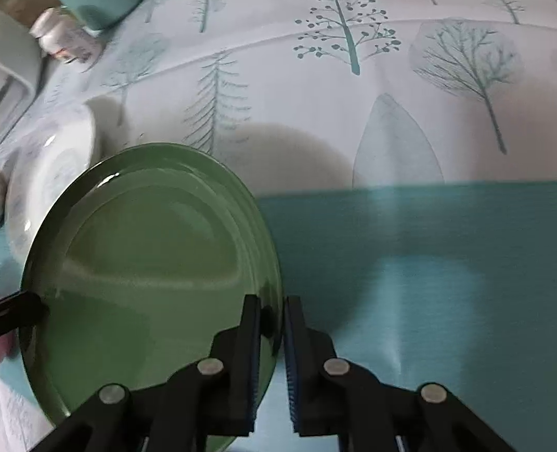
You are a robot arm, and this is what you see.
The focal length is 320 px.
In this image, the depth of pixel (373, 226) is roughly seven inches.
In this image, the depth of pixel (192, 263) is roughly six inches.
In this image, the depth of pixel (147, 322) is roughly six inches.
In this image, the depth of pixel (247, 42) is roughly ten inches.
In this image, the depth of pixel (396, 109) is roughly eight inches.
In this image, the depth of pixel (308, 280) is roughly eight inches.
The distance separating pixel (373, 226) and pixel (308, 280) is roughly two inches.
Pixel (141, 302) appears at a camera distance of six inches.
